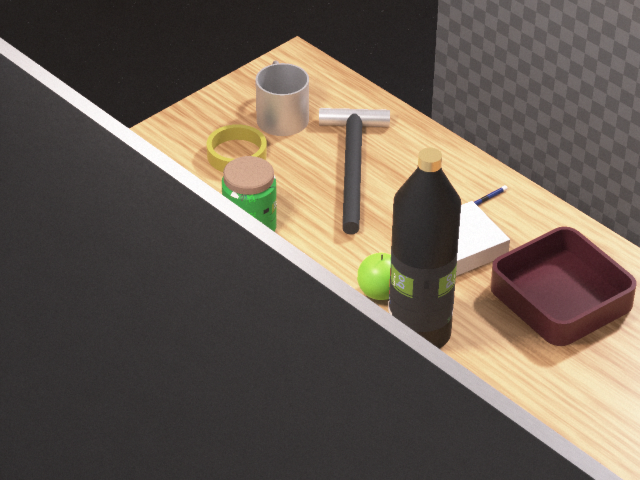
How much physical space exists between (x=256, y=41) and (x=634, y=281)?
2.065 m

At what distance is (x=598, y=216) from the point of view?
10.618 feet

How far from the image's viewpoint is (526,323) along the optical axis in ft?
8.249

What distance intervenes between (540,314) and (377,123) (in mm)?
496

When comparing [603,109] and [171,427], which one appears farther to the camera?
[603,109]

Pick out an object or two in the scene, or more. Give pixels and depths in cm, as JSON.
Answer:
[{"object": "bottle", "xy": [425, 250], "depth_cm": 234.5}]

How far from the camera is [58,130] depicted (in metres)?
2.296

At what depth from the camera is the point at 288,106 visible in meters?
2.782

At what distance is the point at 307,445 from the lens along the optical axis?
220.1 cm

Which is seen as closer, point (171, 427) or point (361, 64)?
point (171, 427)

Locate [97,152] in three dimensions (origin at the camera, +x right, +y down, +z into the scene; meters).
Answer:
(-0.275, -0.108, 2.246)

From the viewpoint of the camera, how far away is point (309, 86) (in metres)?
2.915

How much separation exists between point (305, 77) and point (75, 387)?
0.597m

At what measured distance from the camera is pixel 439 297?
2408mm

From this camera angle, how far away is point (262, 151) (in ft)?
9.033

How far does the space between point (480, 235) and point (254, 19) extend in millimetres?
2001

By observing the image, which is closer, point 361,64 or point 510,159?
point 510,159

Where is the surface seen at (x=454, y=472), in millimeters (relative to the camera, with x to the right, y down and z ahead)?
(147, 253, 1981)
